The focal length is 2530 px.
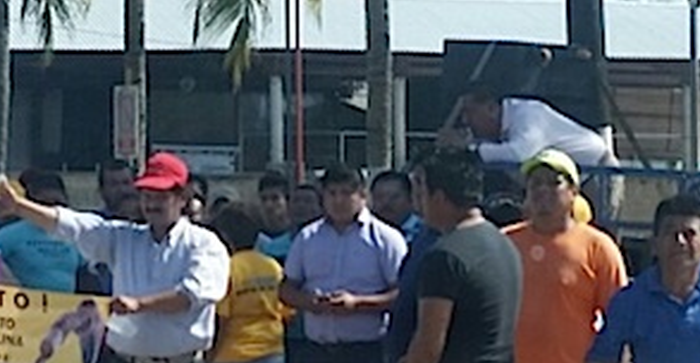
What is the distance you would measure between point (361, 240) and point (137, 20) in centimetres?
1545

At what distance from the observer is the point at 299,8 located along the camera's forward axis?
1566 inches

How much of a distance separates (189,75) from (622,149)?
26.5m

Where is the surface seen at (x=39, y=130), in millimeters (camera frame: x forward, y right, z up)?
(49207, -6052, 1004)

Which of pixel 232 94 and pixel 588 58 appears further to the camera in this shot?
pixel 232 94

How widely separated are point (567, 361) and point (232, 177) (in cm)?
2738

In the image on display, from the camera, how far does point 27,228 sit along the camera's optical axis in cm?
1412

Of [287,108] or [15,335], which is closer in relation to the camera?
[15,335]

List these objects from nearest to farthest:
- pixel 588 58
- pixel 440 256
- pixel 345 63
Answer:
1. pixel 440 256
2. pixel 588 58
3. pixel 345 63

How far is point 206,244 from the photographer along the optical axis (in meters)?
11.4

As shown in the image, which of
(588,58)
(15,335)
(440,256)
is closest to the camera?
(440,256)

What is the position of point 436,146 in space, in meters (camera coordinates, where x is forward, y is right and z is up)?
(11.54, 0.39, 0.16)

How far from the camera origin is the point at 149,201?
37.4 ft

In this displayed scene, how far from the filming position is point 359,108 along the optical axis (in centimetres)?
4860

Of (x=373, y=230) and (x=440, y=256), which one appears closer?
(x=440, y=256)

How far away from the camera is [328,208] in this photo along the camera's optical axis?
42.0 feet

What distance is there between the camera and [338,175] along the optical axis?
1282 centimetres

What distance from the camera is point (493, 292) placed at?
961cm

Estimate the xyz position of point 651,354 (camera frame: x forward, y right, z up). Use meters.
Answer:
(9.60, 1.13, -0.65)

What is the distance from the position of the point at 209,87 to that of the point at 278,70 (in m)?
3.75

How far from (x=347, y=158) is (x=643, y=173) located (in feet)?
114

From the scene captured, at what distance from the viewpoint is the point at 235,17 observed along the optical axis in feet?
101

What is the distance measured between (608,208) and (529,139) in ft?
2.04
